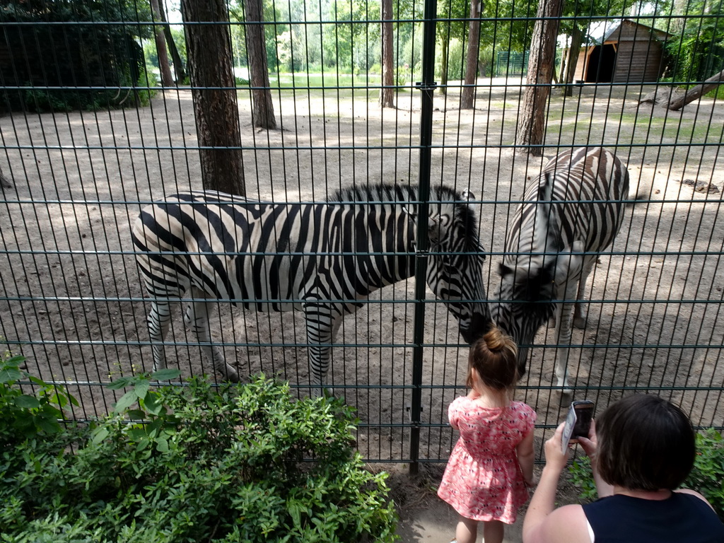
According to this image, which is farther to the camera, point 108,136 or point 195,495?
point 108,136

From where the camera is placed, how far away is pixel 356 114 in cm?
1664

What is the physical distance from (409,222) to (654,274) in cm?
450

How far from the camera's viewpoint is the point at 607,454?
1.63 meters

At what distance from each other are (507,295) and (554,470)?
1.87 meters

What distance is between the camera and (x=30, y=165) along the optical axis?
37.0 ft

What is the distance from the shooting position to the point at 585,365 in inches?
189

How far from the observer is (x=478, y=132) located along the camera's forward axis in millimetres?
13625

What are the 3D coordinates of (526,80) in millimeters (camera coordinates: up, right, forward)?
(4378, 3777, 11633)

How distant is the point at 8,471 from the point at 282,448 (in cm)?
150

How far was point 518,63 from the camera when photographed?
70.7ft

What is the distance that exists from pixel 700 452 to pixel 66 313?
5.69m

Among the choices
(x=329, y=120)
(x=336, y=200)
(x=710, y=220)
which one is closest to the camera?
(x=336, y=200)

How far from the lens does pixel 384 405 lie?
4180mm

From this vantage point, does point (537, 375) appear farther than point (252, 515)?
Yes

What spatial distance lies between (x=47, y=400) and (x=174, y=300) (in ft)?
3.27

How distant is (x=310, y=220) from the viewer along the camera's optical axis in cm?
381

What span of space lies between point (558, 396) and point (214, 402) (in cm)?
289

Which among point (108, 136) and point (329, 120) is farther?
point (329, 120)

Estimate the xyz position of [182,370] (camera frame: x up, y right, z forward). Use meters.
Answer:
(-0.91, -1.65, 4.64)

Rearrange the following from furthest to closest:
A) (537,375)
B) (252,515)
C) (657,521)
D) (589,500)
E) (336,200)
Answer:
(537,375), (336,200), (589,500), (252,515), (657,521)

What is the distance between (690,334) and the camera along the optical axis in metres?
5.11

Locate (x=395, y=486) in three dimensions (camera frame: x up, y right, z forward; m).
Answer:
(-1.42, 0.22, 3.35)
